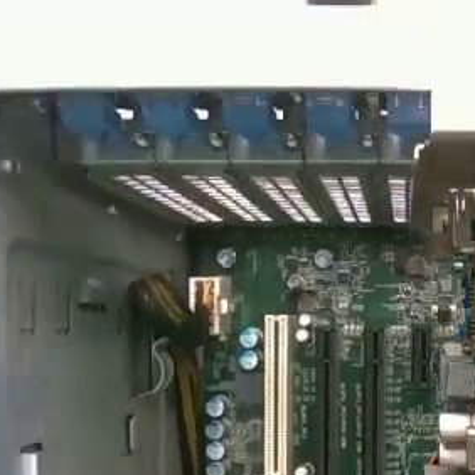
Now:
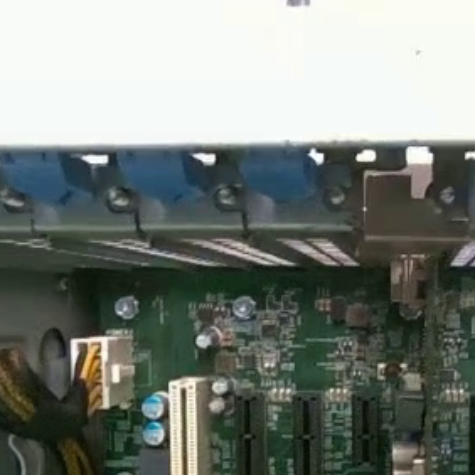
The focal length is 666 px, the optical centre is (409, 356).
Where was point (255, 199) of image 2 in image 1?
[387, 142]
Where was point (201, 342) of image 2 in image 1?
[288, 285]
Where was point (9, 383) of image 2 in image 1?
[167, 294]
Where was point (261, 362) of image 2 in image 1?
[336, 304]
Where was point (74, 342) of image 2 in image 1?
[192, 280]
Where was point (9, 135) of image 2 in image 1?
[278, 79]
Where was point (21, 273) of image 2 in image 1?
[156, 222]
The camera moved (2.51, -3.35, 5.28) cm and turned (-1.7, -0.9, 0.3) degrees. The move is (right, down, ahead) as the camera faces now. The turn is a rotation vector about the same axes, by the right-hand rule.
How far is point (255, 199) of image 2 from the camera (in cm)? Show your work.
Same point in image 1: (387, 142)
Lens distortion: small
Without the rotation = (387, 142) rotated by (1.7, 0.9, -0.3) degrees = (396, 120)
Shift in x = 396 − 255 = 141 px
Pixels from centre = 396 − 409 = -13 px
Depth = (focal length × move right − pixels from centre × move ahead) ÷ shift = (666 × 2.51 − (-13) × 5.28) ÷ 141 = (1671.66 − (-68.64)) ÷ 141 = 1740.3 ÷ 141 = 12.3 cm
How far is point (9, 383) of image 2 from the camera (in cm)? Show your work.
Same point in image 1: (167, 294)
Lens distortion: too large to triangulate
Depth by eye ≈ 17.0 cm
